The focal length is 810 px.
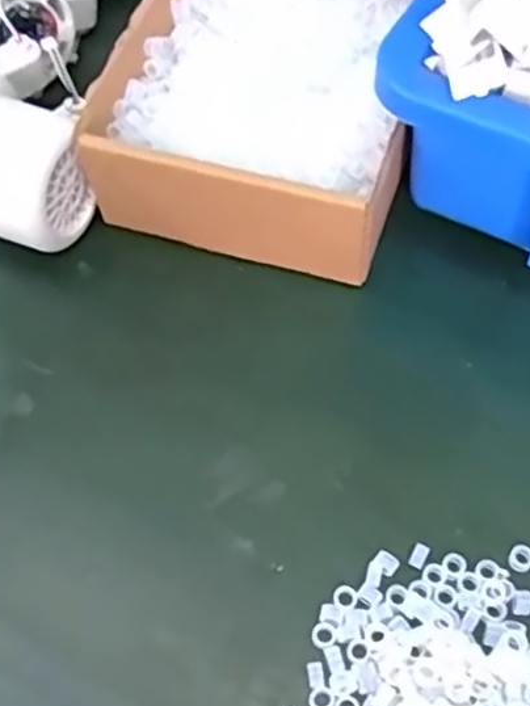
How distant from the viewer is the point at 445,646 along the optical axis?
0.268 m

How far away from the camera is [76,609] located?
29.7 cm

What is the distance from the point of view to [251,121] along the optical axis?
388 millimetres

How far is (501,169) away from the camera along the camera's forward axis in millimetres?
333

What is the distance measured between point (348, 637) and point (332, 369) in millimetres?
116

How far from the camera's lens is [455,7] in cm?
30.4

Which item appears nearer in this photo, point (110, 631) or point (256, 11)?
point (110, 631)

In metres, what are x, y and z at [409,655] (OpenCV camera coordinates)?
(0.050, 0.104, 0.269)

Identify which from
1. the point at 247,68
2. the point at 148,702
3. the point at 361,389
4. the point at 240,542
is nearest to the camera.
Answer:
the point at 148,702

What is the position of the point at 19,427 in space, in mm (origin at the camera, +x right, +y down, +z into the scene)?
(-102, 31, 339)

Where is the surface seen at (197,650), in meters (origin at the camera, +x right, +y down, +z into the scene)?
(-0.024, 0.107, 0.285)

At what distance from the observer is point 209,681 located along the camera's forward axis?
278 mm

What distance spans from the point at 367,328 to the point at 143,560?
139 mm

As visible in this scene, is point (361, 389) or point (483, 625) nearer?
point (483, 625)

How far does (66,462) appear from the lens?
13.03 inches

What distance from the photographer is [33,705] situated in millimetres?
282

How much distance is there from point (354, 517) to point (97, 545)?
0.100 meters

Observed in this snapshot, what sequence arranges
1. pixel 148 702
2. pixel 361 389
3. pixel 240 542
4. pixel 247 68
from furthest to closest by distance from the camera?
pixel 247 68 > pixel 361 389 > pixel 240 542 > pixel 148 702

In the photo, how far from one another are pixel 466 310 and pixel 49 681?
9.04 inches

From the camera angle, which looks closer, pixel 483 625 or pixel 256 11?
pixel 483 625

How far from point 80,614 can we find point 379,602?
0.111 meters

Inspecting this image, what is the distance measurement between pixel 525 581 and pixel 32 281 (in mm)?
251

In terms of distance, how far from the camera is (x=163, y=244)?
387 millimetres
